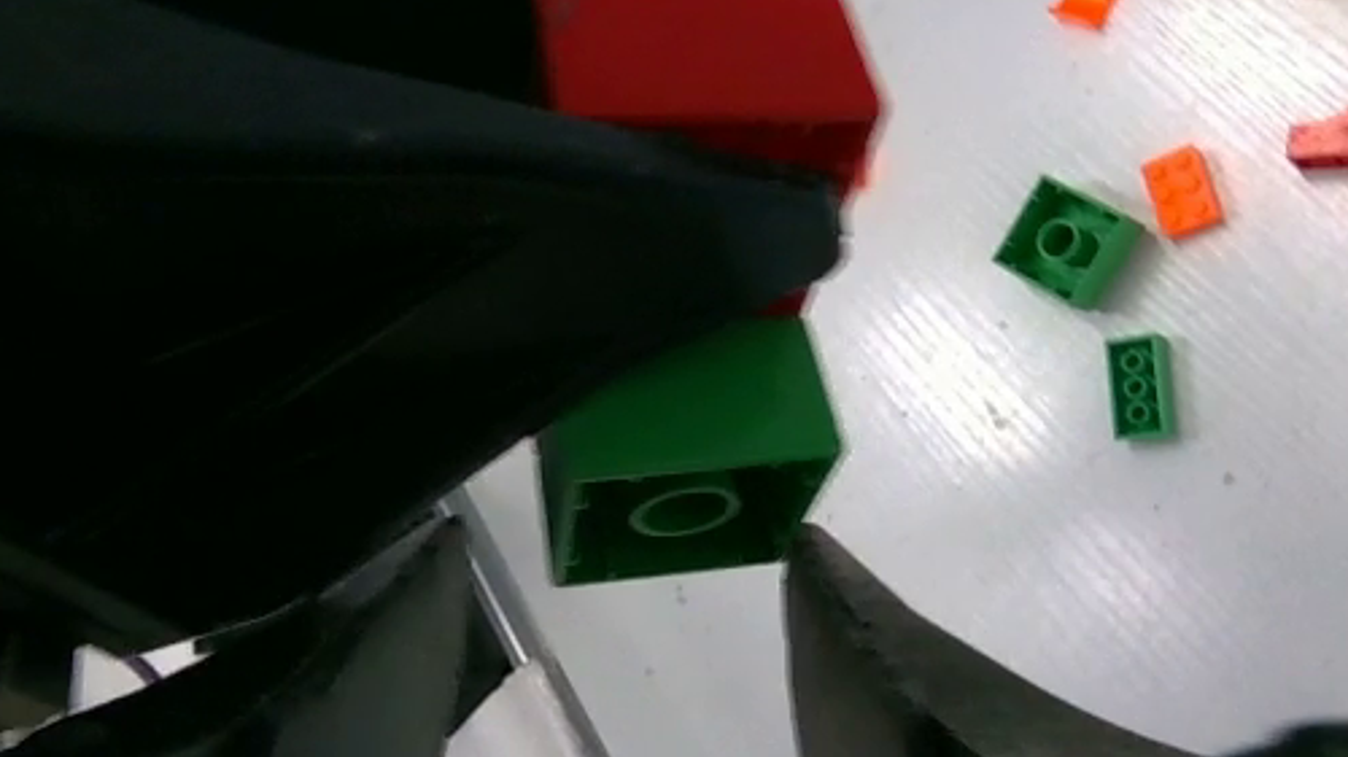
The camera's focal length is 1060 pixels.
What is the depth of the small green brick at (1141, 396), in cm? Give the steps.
Real span ≈ 3.2 cm
Edges: (1136, 339), (1146, 441)
Apparent span = √((1146 − 1136)² + (441 − 339)²) = 102 px
Depth = focal length × real span ÷ apparent span = 1060 × 3.2 ÷ 102 = 33.3 cm
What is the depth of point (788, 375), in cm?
12.0
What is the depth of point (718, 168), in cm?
9.9
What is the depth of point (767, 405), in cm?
11.8
